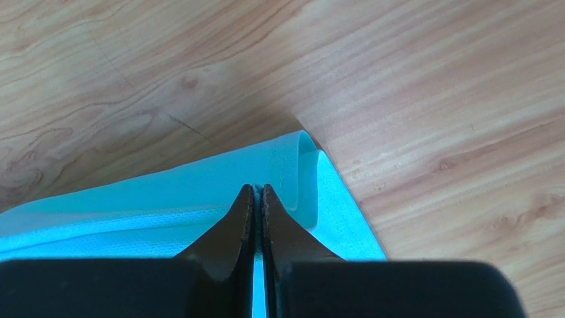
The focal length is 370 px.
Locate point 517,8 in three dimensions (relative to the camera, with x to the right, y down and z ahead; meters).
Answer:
(0.124, -0.079, 0.197)

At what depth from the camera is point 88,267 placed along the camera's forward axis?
1.30 inches

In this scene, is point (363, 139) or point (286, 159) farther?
point (363, 139)

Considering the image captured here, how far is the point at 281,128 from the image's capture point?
0.718 ft

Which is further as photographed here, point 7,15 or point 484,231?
point 484,231

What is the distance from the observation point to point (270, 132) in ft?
0.720

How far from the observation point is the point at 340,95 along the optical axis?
0.212 meters

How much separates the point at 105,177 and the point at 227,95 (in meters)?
0.096

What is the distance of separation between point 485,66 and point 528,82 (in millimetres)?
27

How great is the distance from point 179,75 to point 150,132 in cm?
3.9

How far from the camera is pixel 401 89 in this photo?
0.693 ft

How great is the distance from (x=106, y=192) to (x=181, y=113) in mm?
64

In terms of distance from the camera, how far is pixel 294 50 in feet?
0.666

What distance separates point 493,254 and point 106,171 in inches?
10.04

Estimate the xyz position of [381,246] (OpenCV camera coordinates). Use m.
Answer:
(0.064, 0.057, 0.247)

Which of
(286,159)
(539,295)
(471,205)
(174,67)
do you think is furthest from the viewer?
(539,295)

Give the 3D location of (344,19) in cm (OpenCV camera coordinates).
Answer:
(3.3, -7.5, 19.8)

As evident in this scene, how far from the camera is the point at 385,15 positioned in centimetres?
19.7

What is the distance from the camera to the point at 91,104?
212 mm

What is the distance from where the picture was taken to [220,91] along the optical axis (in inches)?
8.28

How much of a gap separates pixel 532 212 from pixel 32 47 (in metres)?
0.317

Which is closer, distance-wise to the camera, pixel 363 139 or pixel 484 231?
pixel 363 139

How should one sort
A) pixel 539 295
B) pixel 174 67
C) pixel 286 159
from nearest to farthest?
pixel 286 159
pixel 174 67
pixel 539 295
